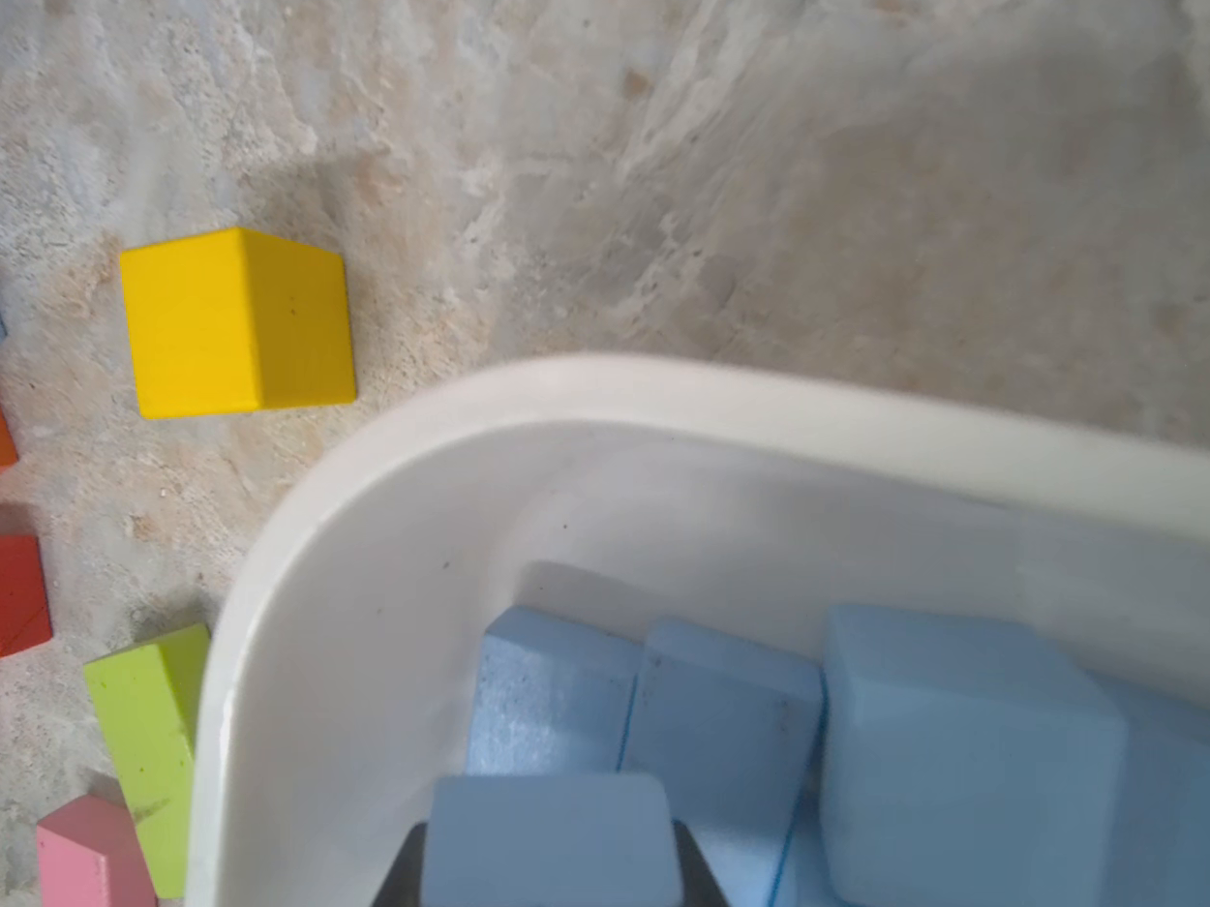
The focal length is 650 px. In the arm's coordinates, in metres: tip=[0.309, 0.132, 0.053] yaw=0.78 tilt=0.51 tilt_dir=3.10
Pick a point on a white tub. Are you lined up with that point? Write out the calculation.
White tub: pixel (613, 490)
Where the gripper would land: (547, 851)
Gap right in the image ≈ 0.000 m
Gap up in the image ≈ 0.046 m
Image right, in the arm's axes = (cos(yaw), sin(yaw)) = (cos(0.78), sin(0.78)) = (0.711, 0.703)
Image up, in the arm's axes = (-sin(yaw), cos(yaw)) = (-0.703, 0.711)
Move = gap right × image right + gap up × image up = 0.000 × (0.711, 0.703) + 0.046 × (-0.703, 0.711) = (-0.032, 0.033) m
New position = tip + move = (0.309, 0.132) + (-0.032, 0.033) = (0.277, 0.165) m
Distance to move = √((-0.032)² + 0.033²) = 0.046 m
Lined up (within 0.02 m)? 0.046 ≥ 0.02, so no
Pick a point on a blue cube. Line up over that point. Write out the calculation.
Blue cube: pixel (548, 853)
Where the gripper would land: (547, 851)
Gap right in the image ≈ 0.008 m
Gap up in the image ≈ 0.016 m
Image right, in the arm's axes = (cos(yaw), sin(yaw)) = (cos(0.78), sin(0.78)) = (0.711, 0.703)
Image up, in the arm's axes = (-sin(yaw), cos(yaw)) = (-0.703, 0.711)
Move = gap right × image right + gap up × image up = 0.008 × (0.711, 0.703) + 0.016 × (-0.703, 0.711) = (-0.006, 0.017) m
New position = tip + move = (0.309, 0.132) + (-0.006, 0.017) = (0.303, 0.149) m
Distance to move = √((-0.006)² + 0.017²) = 0.018 m
Already lined up (within 0.02 m)? 0.018 < 0.02, so yes
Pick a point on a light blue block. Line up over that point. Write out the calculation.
Light blue block: pixel (729, 700)
Where the gripper would land: (547, 851)
Gap right in the image ≈ 0.023 m
Gap up in the image ≈ 0.016 m
Image right, in the arm's axes = (cos(yaw), sin(yaw)) = (cos(0.78), sin(0.78)) = (0.711, 0.703)
Image up, in the arm's axes = (-sin(yaw), cos(yaw)) = (-0.703, 0.711)
Move = gap right × image right + gap up × image up = 0.023 × (0.711, 0.703) + 0.016 × (-0.703, 0.711) = (0.005, 0.028) m
New position = tip + move = (0.309, 0.132) + (0.005, 0.028) = (0.314, 0.160) m
Distance to move = √(0.005² + 0.028²) = 0.028 m
Already lined up (within 0.02 m)? 0.028 ≥ 0.02, so no
